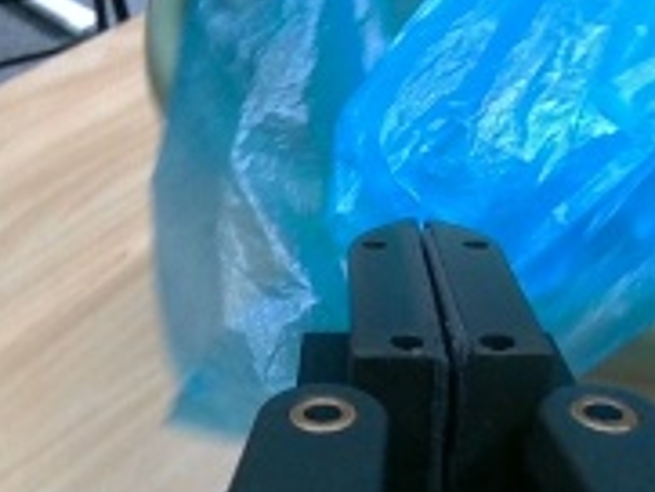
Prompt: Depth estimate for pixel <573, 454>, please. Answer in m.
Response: 0.067

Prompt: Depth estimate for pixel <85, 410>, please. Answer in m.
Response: 0.340

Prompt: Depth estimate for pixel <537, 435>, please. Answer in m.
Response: 0.073

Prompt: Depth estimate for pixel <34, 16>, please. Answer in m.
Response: 1.791

